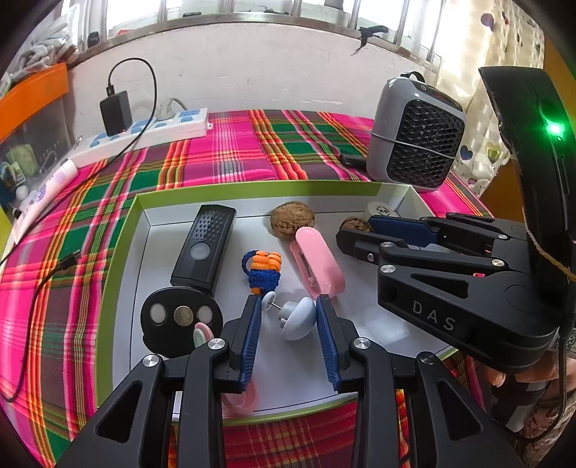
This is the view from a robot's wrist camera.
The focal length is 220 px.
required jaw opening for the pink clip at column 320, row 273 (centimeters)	2.5
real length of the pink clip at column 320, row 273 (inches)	1.9
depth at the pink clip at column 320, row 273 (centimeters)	12.7
